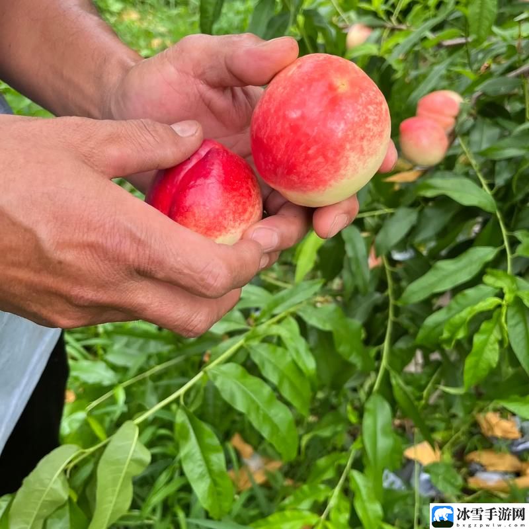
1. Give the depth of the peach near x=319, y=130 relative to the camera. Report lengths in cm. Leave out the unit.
46.3
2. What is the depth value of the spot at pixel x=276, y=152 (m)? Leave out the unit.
0.474
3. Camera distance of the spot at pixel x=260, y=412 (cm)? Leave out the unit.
51.0
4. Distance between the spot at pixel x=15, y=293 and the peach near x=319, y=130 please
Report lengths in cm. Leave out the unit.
18.8
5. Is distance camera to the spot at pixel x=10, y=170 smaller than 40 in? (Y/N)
Y
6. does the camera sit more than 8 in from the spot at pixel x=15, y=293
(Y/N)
Y
